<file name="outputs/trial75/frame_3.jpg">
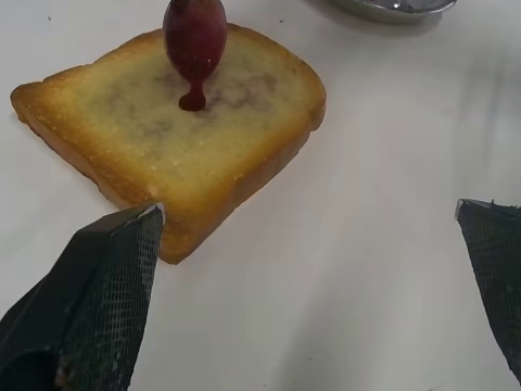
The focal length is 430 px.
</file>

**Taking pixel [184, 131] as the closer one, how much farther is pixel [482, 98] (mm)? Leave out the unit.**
100

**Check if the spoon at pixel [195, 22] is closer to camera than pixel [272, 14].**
yep

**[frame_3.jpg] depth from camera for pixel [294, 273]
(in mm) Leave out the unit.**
188

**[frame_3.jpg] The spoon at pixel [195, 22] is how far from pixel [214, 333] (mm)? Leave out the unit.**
124

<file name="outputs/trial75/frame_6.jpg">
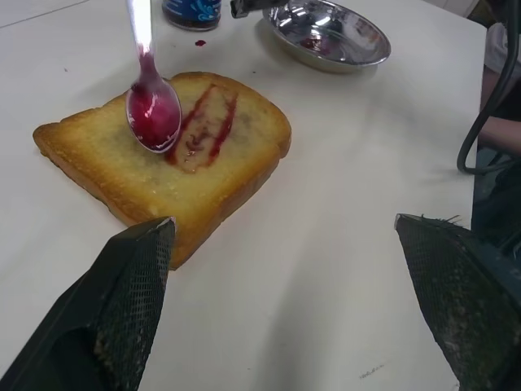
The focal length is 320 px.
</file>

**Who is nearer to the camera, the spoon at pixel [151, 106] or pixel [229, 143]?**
spoon at pixel [151, 106]

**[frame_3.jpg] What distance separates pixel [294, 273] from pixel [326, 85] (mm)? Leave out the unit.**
137

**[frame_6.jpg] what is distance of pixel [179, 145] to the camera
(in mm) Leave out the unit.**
191

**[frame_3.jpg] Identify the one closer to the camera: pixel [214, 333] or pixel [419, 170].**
pixel [214, 333]

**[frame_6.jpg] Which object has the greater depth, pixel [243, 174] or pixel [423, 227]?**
pixel [243, 174]

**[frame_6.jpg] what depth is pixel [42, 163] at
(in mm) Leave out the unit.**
186

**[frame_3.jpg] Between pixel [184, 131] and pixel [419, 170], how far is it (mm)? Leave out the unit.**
134

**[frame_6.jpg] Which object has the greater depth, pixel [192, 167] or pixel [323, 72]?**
pixel [323, 72]

